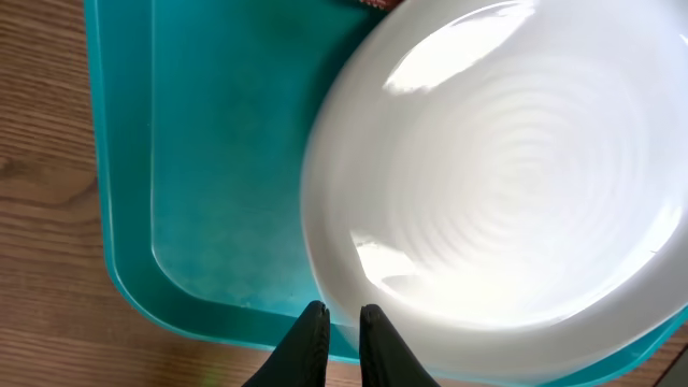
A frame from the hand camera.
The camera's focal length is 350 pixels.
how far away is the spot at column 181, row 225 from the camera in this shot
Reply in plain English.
It's 175 millimetres away.

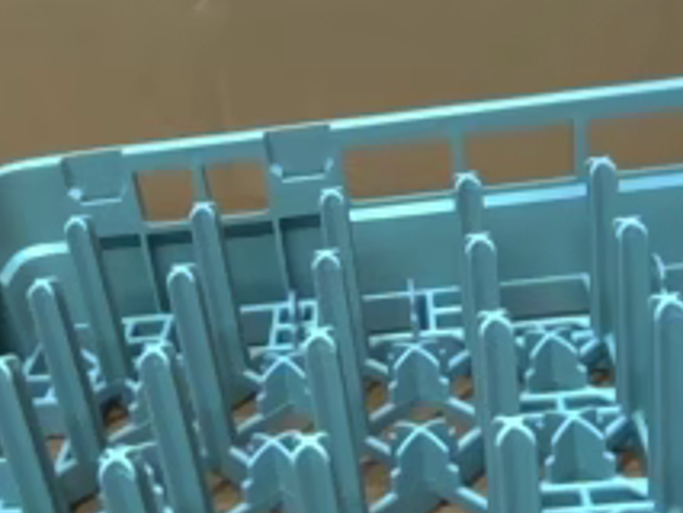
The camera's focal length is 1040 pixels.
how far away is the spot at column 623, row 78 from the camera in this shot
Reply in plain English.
It's 592 millimetres away.

